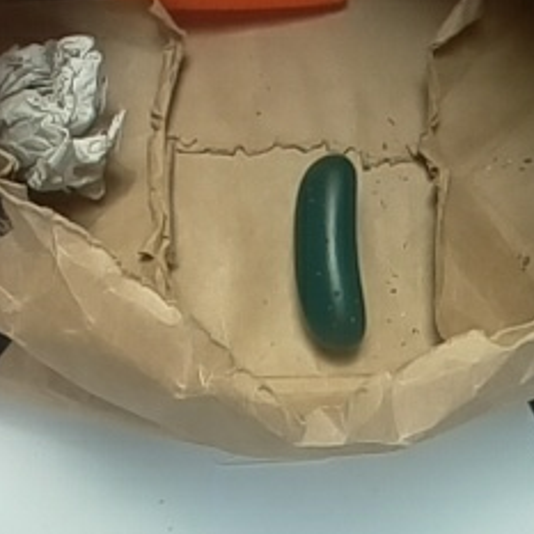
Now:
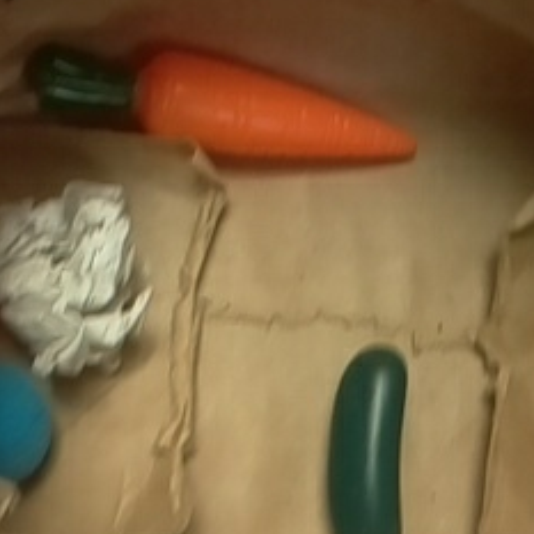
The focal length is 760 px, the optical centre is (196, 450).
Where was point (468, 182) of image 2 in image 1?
[398, 21]
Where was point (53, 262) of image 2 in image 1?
[40, 94]
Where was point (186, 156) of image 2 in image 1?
[146, 7]
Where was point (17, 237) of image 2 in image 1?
[7, 75]
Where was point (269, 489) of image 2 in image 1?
[245, 293]
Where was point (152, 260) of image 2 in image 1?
[126, 105]
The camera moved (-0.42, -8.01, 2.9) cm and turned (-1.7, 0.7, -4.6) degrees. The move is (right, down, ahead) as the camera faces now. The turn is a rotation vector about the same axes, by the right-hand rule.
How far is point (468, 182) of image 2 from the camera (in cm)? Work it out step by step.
In image 1: (398, 21)
Lens distortion: too large to triangulate
Depth by eye ~ 26.5 cm
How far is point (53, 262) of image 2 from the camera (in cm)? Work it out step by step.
In image 1: (40, 94)
Lens distortion: too large to triangulate
Depth by eye ~ 22.8 cm
